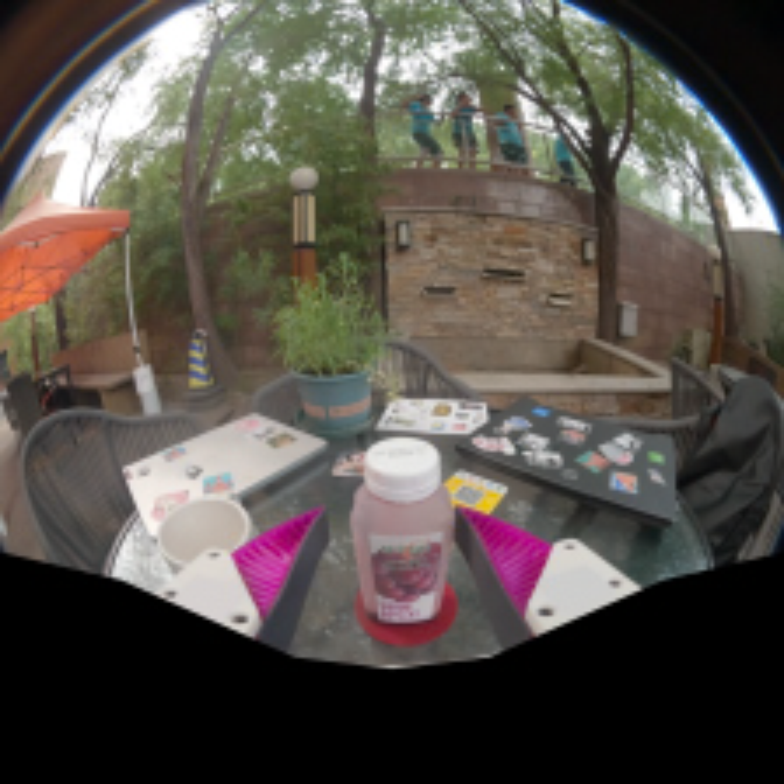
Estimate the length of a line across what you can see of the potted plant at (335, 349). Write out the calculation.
Real size ≈ 26.3 cm
Endpoints: (310, 284), (364, 421)
Size in pixels = sqrt((364 - 310)^2 + (421 - 284)^2) = 147 px
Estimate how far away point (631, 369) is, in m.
2.048
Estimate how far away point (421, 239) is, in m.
3.020
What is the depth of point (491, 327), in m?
3.298
